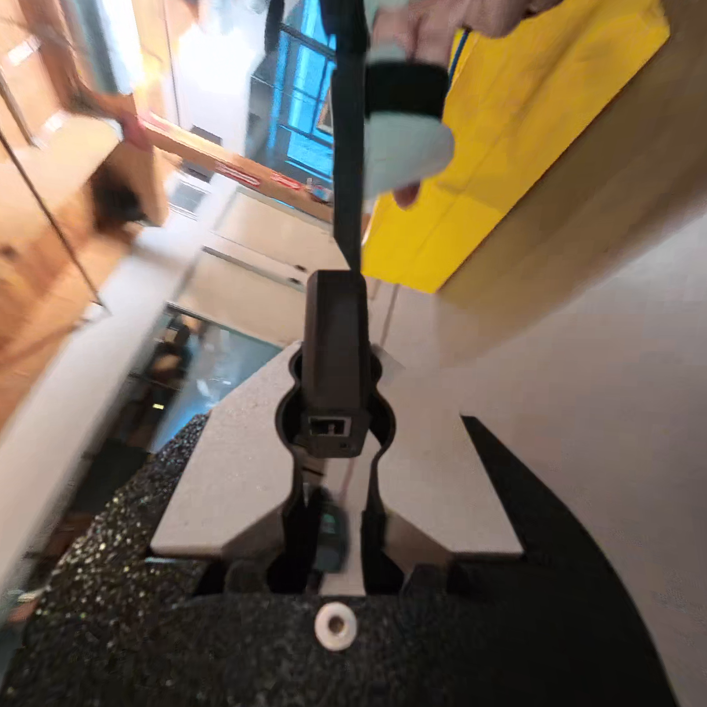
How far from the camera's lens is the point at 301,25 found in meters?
5.31

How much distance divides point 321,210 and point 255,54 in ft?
7.60

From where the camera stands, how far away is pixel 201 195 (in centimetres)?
493.9

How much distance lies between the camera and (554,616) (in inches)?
2.09

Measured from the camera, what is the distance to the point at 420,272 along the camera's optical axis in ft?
1.40

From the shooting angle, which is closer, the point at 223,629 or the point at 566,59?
the point at 223,629

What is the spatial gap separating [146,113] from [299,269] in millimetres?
2247

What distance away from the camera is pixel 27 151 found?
290.6cm

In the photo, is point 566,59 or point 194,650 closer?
point 194,650

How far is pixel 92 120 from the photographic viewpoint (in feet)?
10.66

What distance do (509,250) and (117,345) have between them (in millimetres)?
4390

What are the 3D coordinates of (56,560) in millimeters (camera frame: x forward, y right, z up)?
(2982, -2791, -1954)

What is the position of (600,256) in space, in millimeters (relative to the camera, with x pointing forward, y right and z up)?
(211, 136, 52)

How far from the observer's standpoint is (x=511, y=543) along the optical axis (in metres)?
0.06

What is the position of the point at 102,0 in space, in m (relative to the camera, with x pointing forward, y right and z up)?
(2.215, -1.523, 2.100)

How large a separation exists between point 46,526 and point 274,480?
4.31 meters

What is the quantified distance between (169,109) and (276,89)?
5.367 ft

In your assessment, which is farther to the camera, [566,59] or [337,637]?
[566,59]

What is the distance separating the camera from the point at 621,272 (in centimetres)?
19.3

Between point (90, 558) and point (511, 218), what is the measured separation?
37.2 centimetres

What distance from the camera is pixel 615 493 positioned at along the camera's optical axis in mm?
144
